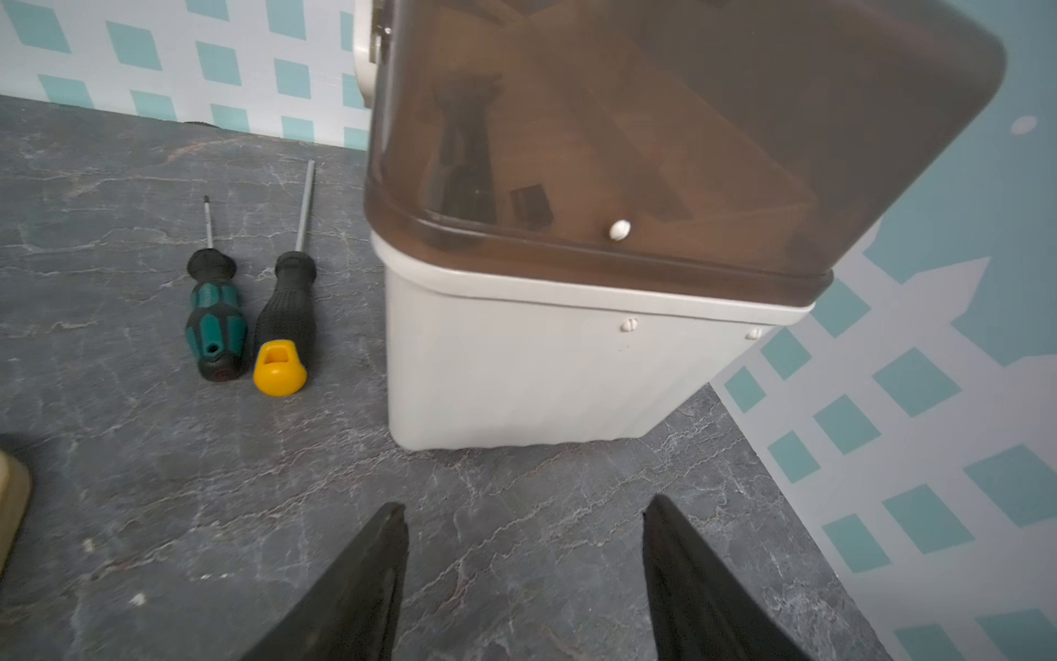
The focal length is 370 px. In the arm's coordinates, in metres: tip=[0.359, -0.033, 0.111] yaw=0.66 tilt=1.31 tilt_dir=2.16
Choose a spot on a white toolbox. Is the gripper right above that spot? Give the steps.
White toolbox: pixel (542, 354)
Where the gripper would land: (458, 625)
Error right in the picture: about 0.010 m
Error up in the picture: about 0.067 m
Picture right, in the arm's axes = (cos(yaw), sin(yaw)) = (cos(0.66), sin(0.66)) = (0.790, 0.613)
Picture up, in the arm's axes = (-sin(yaw), cos(yaw)) = (-0.613, 0.790)
Move = error right * picture right + error up * picture up = 0.010 * (0.790, 0.613) + 0.067 * (-0.613, 0.790) = (-0.033, 0.059) m
Target = tip + move = (0.359, -0.033) + (-0.033, 0.059) = (0.326, 0.026) m
Distance to move = sqrt((-0.033)^2 + 0.059^2) = 0.068 m
Lined up (within 0.02 m)? 0.068 >= 0.02, so no
